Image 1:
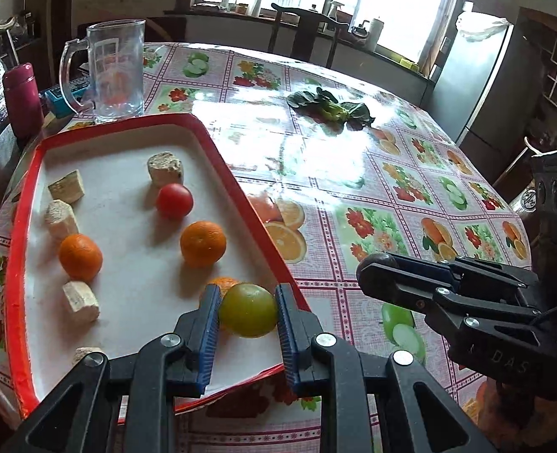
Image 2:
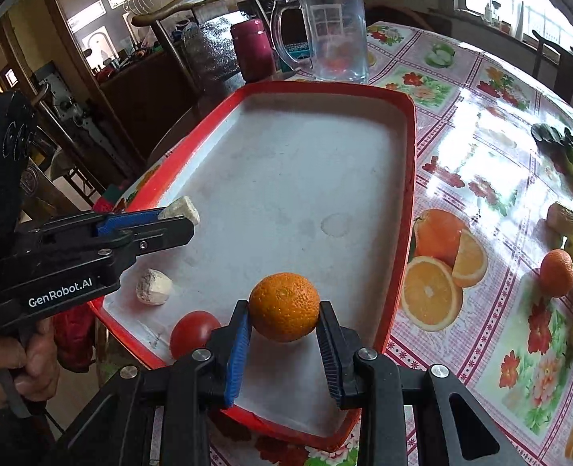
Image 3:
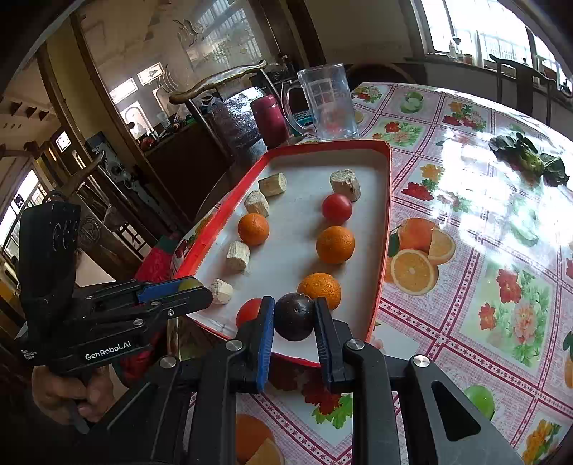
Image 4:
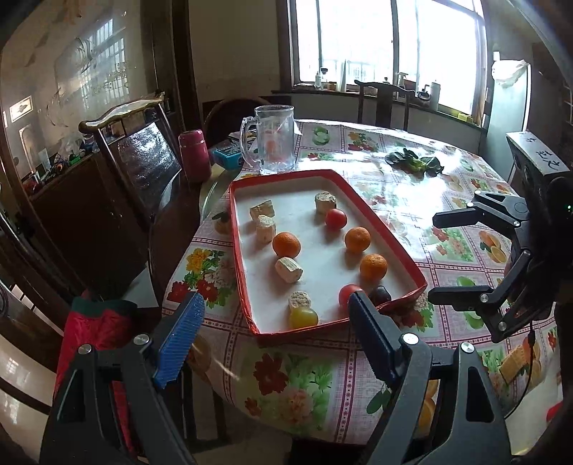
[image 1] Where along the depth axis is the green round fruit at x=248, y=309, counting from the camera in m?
0.107 meters.
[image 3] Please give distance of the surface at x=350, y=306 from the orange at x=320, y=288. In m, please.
0.035 meters.
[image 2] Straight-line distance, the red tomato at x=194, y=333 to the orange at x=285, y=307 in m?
0.053 meters.
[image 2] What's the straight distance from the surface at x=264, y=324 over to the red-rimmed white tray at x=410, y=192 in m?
0.118 meters.
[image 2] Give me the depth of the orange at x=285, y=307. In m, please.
0.103 meters.
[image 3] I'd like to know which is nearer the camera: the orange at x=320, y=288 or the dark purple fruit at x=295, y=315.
The dark purple fruit.
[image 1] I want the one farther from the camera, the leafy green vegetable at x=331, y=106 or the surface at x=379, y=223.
The leafy green vegetable at x=331, y=106.
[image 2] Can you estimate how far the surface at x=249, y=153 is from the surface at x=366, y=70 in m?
0.206 meters.
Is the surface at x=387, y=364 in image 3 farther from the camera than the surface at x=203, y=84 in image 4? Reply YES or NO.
NO.
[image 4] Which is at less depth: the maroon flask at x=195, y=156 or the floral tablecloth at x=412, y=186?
The floral tablecloth.
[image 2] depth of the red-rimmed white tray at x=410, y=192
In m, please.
0.143 meters.
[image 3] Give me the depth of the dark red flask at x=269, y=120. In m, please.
0.479 meters.
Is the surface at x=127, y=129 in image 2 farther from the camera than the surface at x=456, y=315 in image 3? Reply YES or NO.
YES.
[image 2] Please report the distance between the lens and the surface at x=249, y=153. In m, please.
0.234 meters.
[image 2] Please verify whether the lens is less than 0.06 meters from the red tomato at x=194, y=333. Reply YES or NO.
NO.
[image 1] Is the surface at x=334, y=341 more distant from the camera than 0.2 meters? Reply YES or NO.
NO.
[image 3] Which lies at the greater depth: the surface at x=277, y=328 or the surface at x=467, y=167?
The surface at x=467, y=167.
